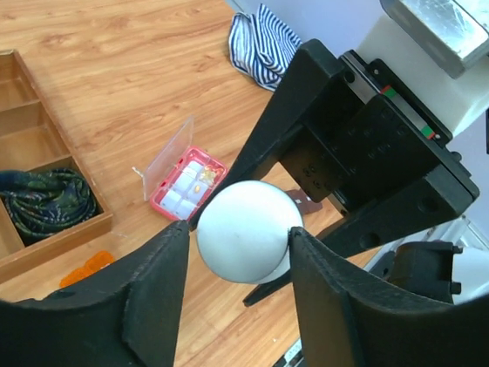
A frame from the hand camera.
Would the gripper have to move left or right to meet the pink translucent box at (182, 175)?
From what I can see, left.
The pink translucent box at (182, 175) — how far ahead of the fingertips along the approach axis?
23.4 cm ahead.
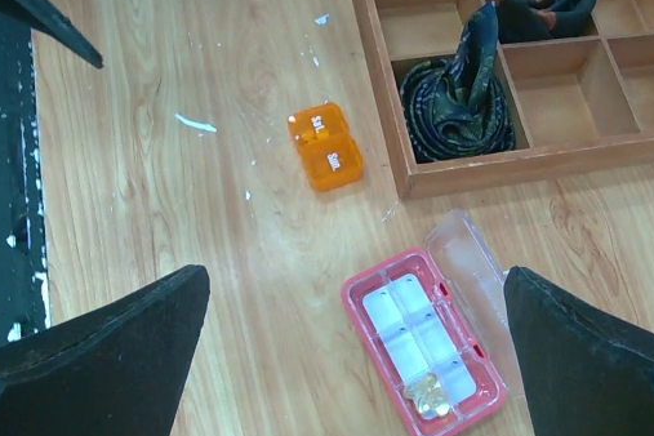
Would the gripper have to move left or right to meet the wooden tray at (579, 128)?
From what I can see, right.
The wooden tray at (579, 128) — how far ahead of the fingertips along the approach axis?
23.0 cm ahead.
